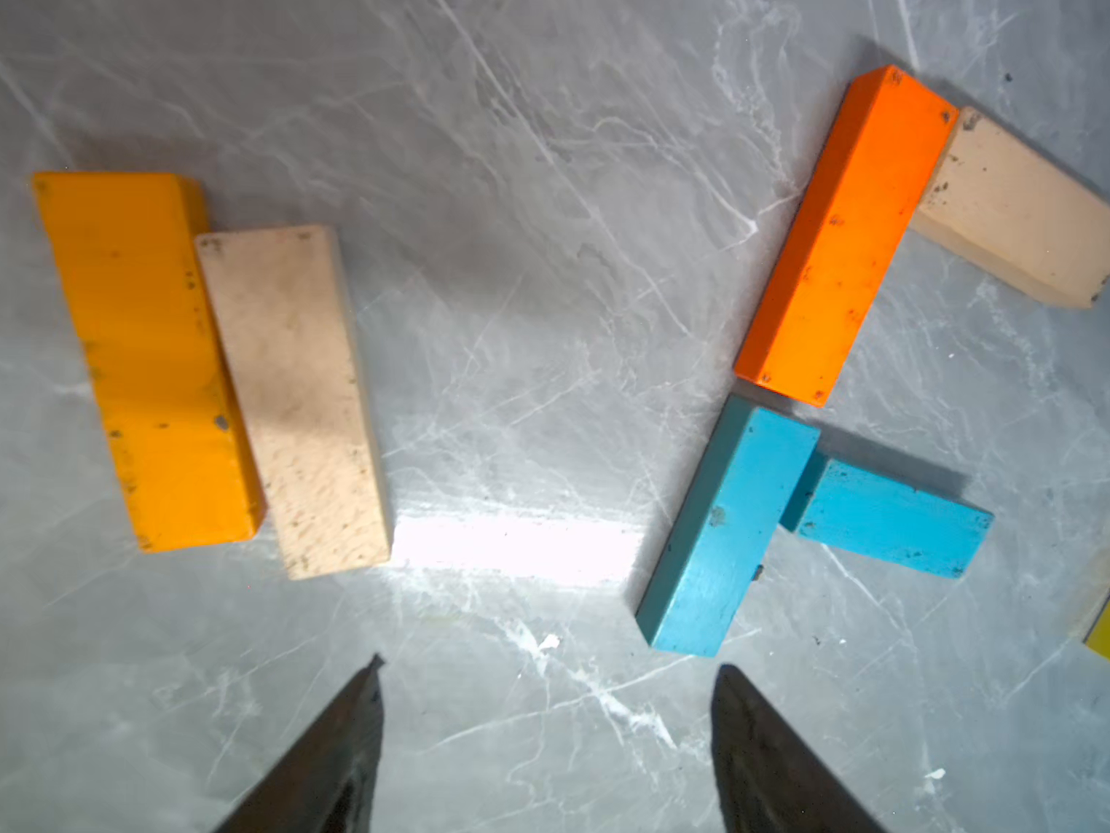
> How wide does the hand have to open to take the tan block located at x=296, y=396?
0.031 m.
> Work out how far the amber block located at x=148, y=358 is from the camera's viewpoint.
0.118 m.
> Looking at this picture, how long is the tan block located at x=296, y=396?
0.088 m.
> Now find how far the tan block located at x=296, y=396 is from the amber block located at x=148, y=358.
0.033 m.
